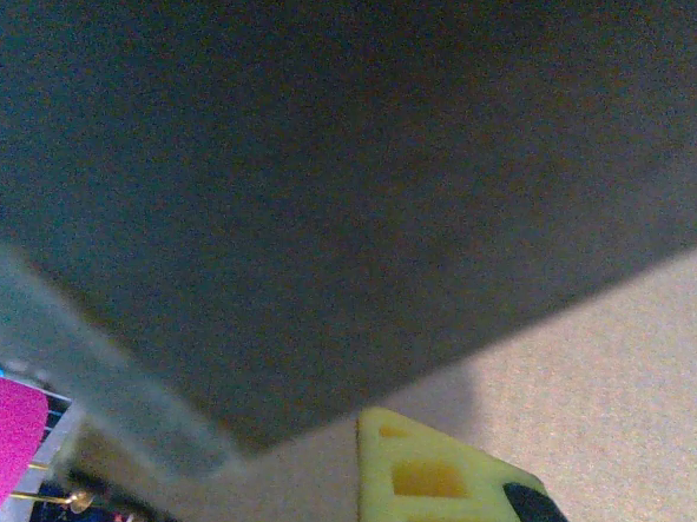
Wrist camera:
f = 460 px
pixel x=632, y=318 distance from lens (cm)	25.3
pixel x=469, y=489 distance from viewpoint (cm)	6.6
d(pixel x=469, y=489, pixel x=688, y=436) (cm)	21.3
